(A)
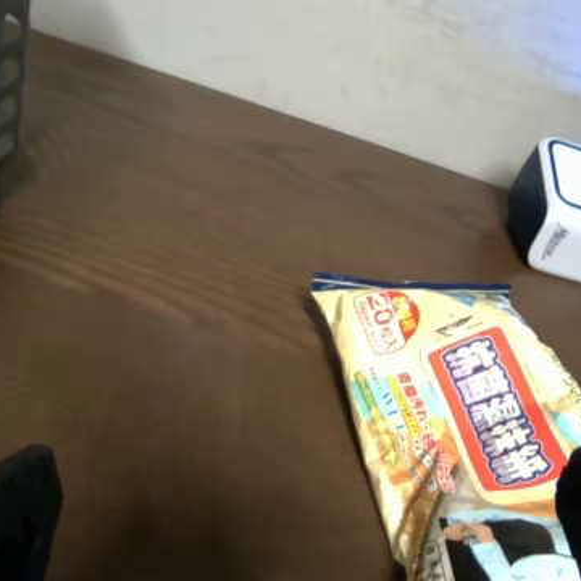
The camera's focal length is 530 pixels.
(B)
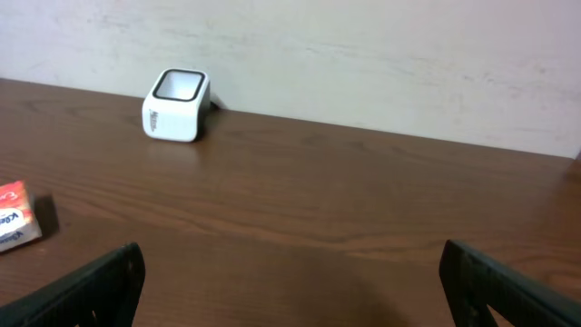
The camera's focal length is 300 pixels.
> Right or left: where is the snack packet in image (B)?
Left.
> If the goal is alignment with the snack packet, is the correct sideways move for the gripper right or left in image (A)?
Right.
